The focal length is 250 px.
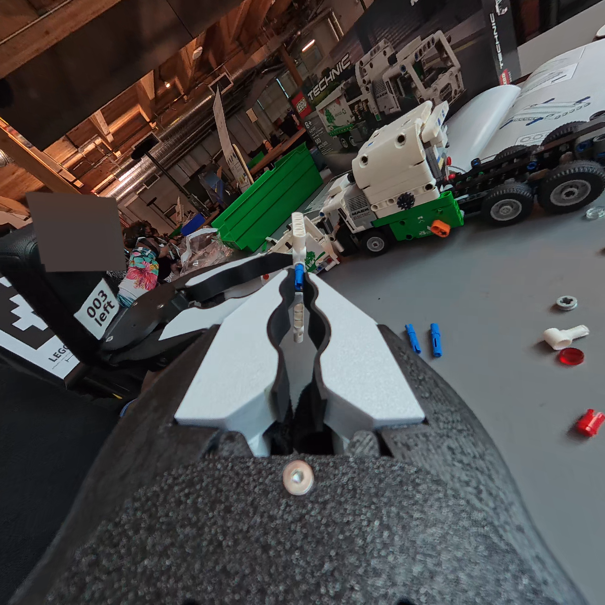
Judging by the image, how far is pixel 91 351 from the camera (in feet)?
0.640

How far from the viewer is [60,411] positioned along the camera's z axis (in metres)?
0.265

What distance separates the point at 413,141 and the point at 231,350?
7.60 inches

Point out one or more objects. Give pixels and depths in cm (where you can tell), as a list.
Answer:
- panel (311,256)
- white connector (563,337): 12.1 cm
- blue pin (298,274)
- red round tile (571,356): 11.9 cm

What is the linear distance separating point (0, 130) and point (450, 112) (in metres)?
4.366

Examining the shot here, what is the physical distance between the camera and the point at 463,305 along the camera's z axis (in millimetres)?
174

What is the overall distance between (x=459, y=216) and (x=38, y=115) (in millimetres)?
4572

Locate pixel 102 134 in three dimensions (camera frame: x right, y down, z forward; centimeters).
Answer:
(-392.5, -330.0, 498.3)

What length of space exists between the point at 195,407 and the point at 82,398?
1.114 ft

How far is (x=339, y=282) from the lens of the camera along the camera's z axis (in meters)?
0.292

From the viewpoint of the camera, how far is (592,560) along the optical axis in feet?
0.271

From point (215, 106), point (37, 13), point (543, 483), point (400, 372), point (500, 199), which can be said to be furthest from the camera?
point (37, 13)

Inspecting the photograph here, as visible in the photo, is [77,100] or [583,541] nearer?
[583,541]

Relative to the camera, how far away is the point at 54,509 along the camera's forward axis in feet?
0.679

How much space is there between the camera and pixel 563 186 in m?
0.163

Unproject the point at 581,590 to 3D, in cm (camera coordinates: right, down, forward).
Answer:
(8.8, 9.1, 8.0)

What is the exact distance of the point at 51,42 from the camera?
2687 mm

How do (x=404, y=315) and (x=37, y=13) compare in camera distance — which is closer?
(x=404, y=315)
